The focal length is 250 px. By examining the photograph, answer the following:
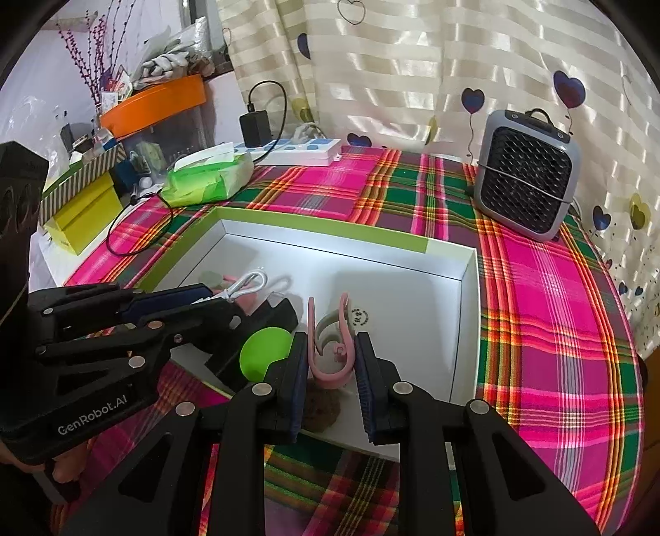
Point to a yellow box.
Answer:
[82, 213]

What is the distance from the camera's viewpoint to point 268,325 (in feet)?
0.483

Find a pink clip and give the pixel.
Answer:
(331, 372)

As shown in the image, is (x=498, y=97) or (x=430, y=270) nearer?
(x=430, y=270)

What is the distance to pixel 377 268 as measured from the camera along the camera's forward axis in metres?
0.204

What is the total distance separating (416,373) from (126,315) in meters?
0.174

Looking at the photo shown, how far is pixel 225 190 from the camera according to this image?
298 millimetres

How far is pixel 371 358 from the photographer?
98mm

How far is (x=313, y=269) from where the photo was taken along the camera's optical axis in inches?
8.32

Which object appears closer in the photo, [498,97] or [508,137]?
[508,137]

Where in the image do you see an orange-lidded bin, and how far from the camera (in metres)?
(152, 102), 0.310 metres

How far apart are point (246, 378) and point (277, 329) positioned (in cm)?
3.7

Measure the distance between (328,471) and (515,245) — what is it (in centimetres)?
27.1

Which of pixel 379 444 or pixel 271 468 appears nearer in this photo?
pixel 379 444

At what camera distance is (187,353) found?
16.2cm

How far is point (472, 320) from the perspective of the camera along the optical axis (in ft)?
0.445

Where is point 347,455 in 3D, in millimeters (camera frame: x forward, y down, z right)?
(113, 98, 11)

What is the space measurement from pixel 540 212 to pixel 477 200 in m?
0.082

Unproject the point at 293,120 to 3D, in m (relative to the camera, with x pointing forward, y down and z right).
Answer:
(0.430, -0.309, -0.070)

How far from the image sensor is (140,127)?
12.97 inches
